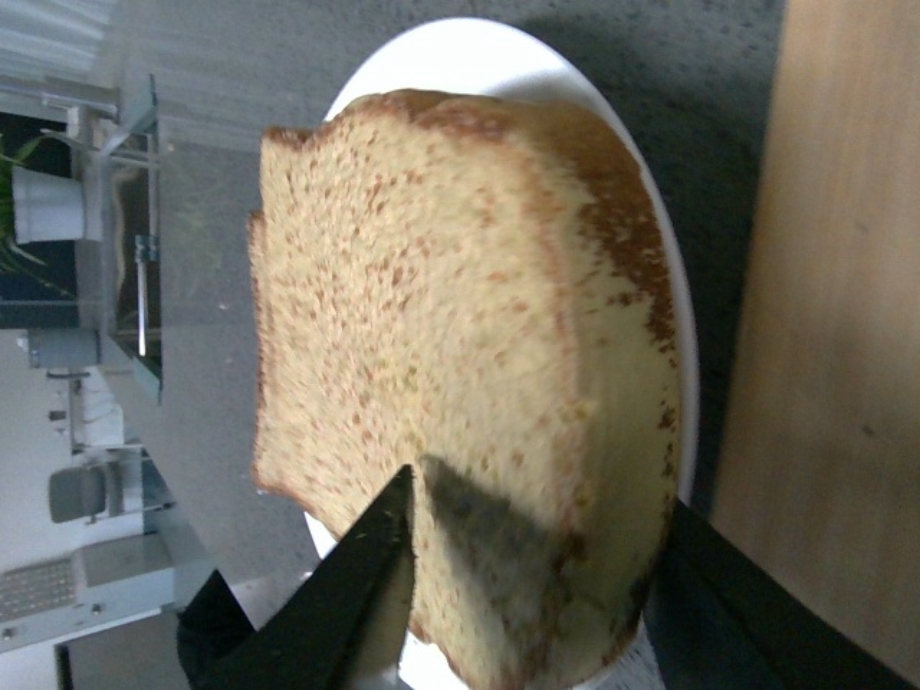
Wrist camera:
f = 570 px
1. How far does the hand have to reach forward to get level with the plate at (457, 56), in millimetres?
67 millimetres
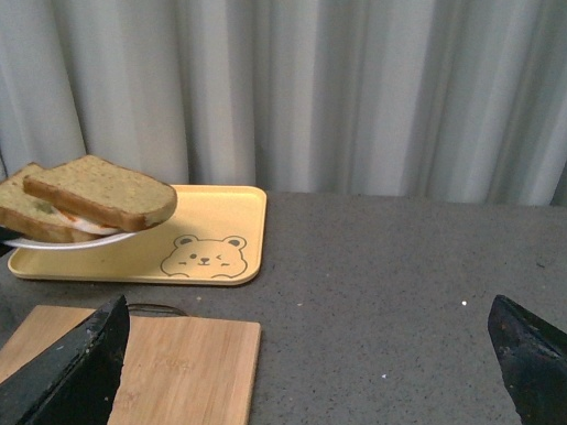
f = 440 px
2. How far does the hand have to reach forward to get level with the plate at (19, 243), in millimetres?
256 millimetres
